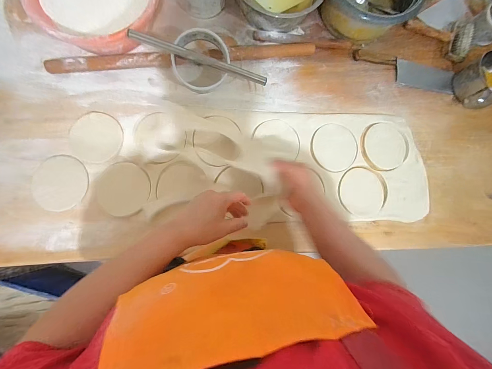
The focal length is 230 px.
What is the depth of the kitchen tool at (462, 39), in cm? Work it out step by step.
Opposite edges: (468, 21), (456, 62)
Real size across the line of sight: about 10.7 cm
Size in the image = sqrt((468 - 456)^2 + (62 - 21)^2) = 43 px
Depth = focal length * real size / size in the image = 230 * 10.7 / 43 = 57.2 cm
